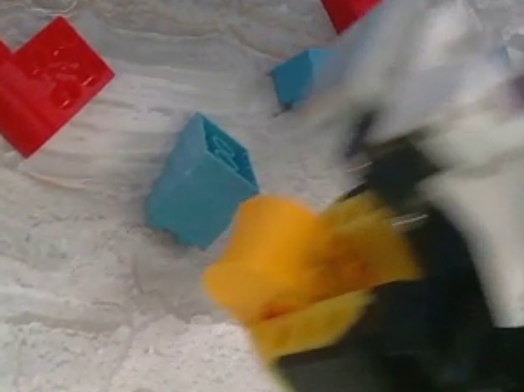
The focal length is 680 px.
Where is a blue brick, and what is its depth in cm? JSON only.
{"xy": [205, 179], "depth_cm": 28.4}
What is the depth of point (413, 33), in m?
0.16
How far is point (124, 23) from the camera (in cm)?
31.0
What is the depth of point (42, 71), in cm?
26.4
